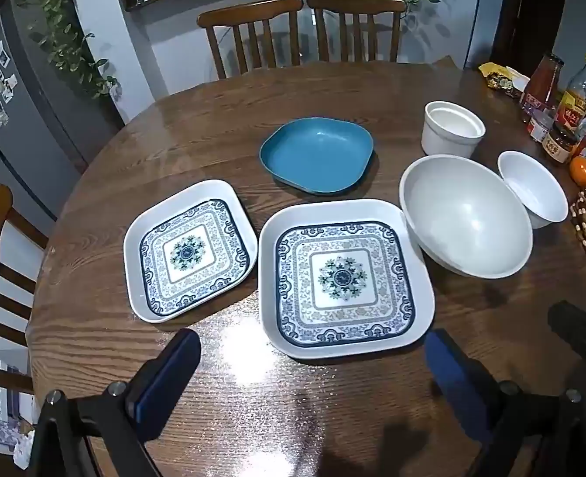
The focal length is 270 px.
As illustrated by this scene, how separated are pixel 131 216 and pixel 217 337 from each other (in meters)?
0.22

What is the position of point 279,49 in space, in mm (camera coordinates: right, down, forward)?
(-81, -875, 1019)

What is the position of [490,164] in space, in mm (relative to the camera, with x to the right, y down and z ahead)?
(285, -115, 304)

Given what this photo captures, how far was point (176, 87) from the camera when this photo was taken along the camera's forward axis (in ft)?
3.95

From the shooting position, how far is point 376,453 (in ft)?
0.49

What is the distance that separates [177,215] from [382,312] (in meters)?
0.25

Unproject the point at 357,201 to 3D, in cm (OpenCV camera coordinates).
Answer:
(6.4, -3.8, 26.2)

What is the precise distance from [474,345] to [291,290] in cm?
17.7

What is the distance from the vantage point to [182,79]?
117.2cm

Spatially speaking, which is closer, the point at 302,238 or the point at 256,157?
the point at 302,238

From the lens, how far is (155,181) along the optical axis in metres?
0.35

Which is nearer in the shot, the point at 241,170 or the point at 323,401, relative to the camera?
the point at 323,401

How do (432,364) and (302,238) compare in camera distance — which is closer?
(432,364)

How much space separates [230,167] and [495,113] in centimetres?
51.8

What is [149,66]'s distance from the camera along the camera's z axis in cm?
98.8

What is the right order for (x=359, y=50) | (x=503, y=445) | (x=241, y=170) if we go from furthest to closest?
1. (x=359, y=50)
2. (x=241, y=170)
3. (x=503, y=445)

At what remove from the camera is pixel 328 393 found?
0.18 meters

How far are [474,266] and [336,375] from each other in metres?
0.17

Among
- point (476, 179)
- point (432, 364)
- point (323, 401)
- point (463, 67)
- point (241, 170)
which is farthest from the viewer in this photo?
point (463, 67)

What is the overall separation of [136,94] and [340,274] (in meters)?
1.39

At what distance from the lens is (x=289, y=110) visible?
40.6cm

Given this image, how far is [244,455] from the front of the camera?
0.16m

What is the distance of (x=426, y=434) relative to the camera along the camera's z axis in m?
0.15
